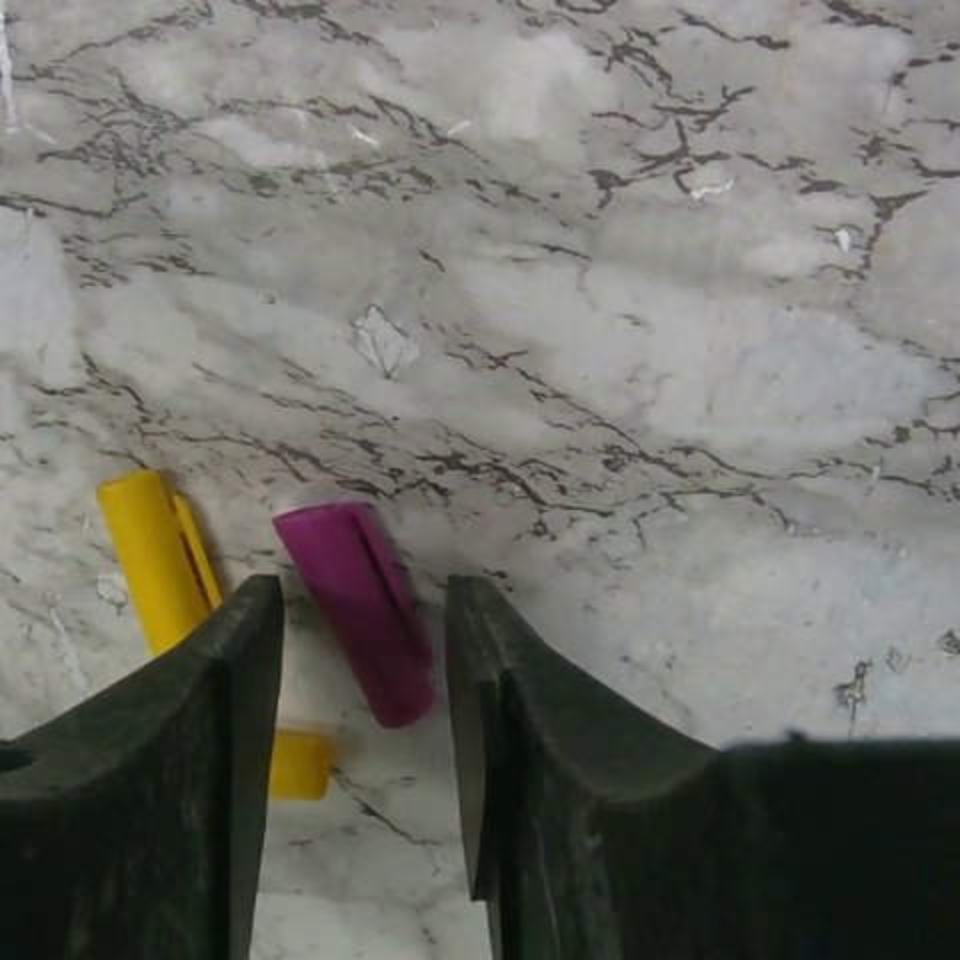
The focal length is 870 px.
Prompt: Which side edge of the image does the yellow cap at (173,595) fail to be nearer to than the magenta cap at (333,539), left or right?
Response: right

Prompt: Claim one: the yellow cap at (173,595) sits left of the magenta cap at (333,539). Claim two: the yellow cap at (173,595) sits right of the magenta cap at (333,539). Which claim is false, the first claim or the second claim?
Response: the second claim

